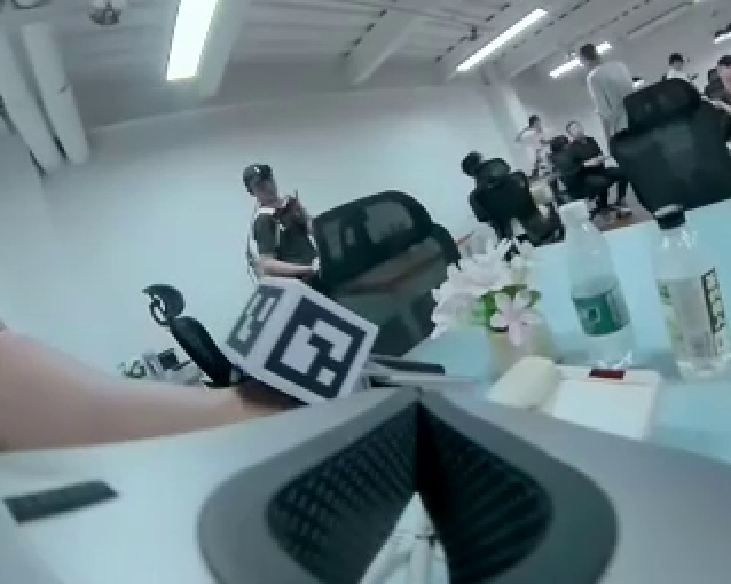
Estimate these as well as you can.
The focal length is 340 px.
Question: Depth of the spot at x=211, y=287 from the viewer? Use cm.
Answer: About 272.0 centimetres.

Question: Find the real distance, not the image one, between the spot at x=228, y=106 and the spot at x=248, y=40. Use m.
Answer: About 0.605 metres.

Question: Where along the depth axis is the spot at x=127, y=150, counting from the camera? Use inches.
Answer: 94.6 inches.

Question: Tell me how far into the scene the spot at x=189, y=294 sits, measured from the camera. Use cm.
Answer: It's about 264.7 centimetres away.

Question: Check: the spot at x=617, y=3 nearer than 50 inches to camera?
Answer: no

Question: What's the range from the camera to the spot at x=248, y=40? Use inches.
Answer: Maybe 95.2 inches.

